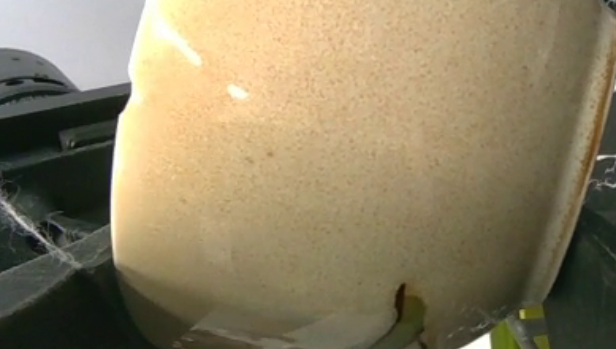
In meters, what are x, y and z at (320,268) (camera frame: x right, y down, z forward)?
(0.002, 0.013, 0.100)

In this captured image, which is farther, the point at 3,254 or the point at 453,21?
the point at 3,254

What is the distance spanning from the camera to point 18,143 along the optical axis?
0.613 feet

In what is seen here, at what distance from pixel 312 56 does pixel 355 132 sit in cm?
1.2

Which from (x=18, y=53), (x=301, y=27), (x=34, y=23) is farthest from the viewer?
(x=34, y=23)

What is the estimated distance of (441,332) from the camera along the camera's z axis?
0.111 m

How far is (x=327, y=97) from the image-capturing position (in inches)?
3.67

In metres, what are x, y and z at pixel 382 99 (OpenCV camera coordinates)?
(0.010, -0.010, 0.093)

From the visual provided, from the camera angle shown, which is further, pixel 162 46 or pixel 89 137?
pixel 89 137

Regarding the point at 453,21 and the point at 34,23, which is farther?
the point at 34,23

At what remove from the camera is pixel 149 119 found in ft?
0.321

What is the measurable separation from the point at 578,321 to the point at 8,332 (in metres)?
0.083

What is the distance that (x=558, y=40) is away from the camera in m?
0.097

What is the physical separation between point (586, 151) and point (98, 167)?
12.6 cm

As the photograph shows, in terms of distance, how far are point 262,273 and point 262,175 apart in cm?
1.5

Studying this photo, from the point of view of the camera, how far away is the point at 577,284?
0.111 metres

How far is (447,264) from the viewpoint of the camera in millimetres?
101

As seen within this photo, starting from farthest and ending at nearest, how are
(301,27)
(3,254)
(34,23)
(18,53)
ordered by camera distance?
(34,23) → (18,53) → (3,254) → (301,27)

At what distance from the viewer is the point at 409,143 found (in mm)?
94

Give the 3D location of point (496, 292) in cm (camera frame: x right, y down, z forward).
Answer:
(3.0, 1.9, 10.8)

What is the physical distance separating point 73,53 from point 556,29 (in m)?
0.720

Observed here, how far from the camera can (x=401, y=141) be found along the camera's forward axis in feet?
0.309

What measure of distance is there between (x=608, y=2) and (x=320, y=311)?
342mm
